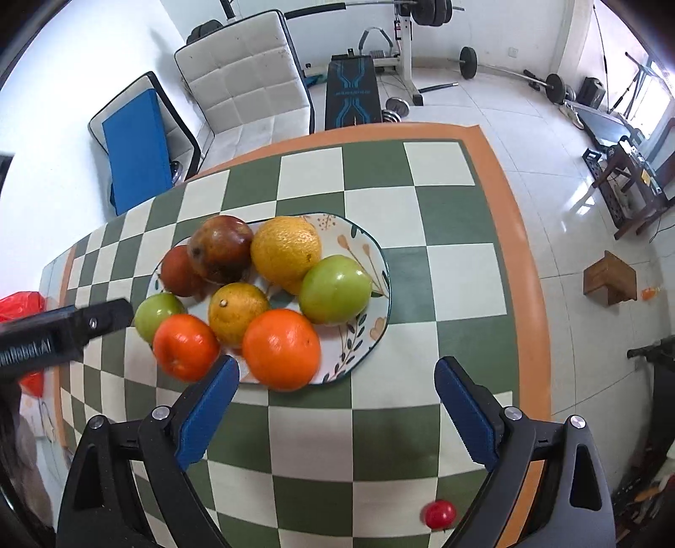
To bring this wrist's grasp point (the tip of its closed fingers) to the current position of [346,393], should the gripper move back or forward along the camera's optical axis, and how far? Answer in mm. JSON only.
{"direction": "forward", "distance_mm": 91}

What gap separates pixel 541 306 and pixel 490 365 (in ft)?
0.282

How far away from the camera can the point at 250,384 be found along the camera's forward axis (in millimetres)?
237

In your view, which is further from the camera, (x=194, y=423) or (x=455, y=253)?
(x=455, y=253)

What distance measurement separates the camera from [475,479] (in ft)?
0.563

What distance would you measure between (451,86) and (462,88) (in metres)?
0.082

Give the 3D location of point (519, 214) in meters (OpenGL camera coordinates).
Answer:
(0.213, 0.083, -0.236)

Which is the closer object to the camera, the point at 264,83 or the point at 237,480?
the point at 237,480

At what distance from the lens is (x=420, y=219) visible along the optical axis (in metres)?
0.256

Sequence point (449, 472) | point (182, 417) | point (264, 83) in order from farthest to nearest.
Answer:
point (264, 83), point (449, 472), point (182, 417)

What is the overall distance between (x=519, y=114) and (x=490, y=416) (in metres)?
2.087

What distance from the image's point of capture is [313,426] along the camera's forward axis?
0.216m

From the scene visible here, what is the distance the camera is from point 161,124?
0.637 m

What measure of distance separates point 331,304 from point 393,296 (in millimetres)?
74

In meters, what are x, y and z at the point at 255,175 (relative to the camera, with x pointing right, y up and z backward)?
(-0.105, 0.148, -0.313)

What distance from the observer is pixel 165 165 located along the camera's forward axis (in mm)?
699

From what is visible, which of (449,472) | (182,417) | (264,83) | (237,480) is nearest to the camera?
(182,417)

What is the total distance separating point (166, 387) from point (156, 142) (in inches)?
33.42

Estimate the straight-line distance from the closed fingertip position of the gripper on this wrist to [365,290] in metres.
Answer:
0.076

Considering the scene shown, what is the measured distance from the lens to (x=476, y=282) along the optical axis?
228 mm

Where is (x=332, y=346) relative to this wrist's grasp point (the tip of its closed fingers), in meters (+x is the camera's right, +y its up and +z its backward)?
(-0.003, -0.016, -0.095)

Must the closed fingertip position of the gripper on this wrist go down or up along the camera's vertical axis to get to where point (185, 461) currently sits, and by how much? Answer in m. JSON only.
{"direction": "down", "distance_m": 0.017}

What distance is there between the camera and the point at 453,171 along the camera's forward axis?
267 millimetres

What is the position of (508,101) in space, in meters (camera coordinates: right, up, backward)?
(1.270, 1.358, -1.220)

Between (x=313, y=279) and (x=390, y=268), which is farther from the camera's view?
(x=390, y=268)

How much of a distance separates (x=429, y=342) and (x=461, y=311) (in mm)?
43

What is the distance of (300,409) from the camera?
0.731 ft
